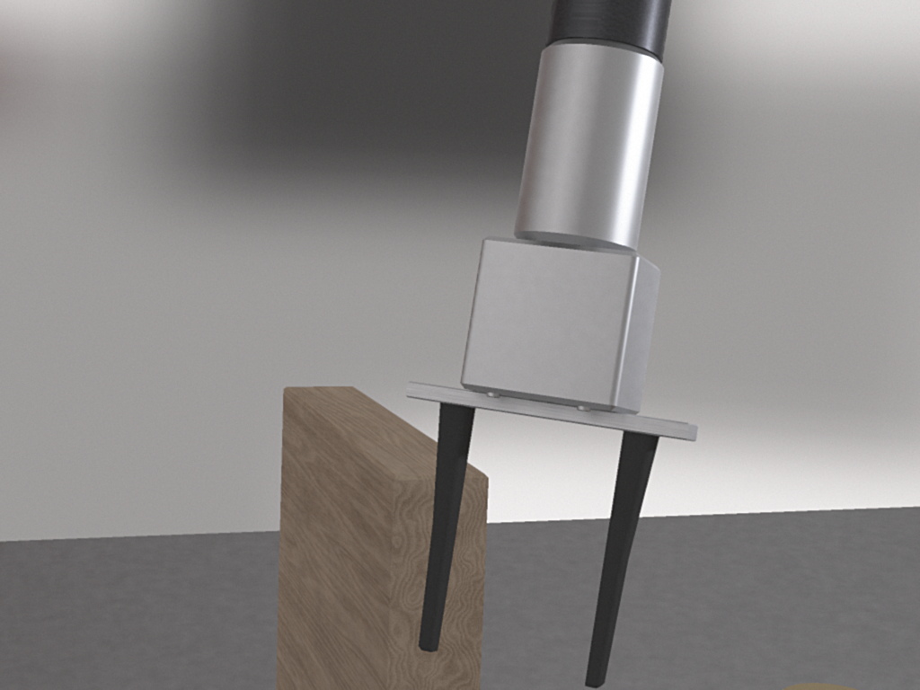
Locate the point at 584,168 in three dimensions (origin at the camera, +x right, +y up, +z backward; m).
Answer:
(0.044, 0.062, -0.522)

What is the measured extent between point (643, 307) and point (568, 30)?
0.336 feet

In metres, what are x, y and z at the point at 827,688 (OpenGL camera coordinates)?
(0.221, -0.207, -0.893)

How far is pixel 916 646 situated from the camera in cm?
418.6

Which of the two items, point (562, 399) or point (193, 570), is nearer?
point (562, 399)

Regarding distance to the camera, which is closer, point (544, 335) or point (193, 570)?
point (544, 335)

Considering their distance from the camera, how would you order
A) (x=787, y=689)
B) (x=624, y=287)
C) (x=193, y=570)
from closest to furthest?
1. (x=624, y=287)
2. (x=787, y=689)
3. (x=193, y=570)

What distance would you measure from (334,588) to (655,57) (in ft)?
4.713

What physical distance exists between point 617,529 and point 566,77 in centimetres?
16.1

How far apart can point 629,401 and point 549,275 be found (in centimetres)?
5.3

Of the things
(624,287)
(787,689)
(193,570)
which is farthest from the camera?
(193,570)

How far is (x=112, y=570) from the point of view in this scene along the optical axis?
4629mm

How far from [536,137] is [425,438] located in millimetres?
1328

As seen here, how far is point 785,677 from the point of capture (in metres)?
3.881

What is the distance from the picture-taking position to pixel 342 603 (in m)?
1.850

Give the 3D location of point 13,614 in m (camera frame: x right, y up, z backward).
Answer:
(-1.246, -0.754, -4.148)

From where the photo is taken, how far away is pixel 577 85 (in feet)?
1.721

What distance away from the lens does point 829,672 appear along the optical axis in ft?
12.915

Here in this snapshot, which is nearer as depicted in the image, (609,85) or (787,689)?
(609,85)

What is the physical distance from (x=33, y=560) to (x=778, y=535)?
102.55 inches

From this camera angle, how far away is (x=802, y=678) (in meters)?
3.879

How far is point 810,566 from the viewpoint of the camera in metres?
4.998

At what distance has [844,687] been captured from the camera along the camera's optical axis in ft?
2.939
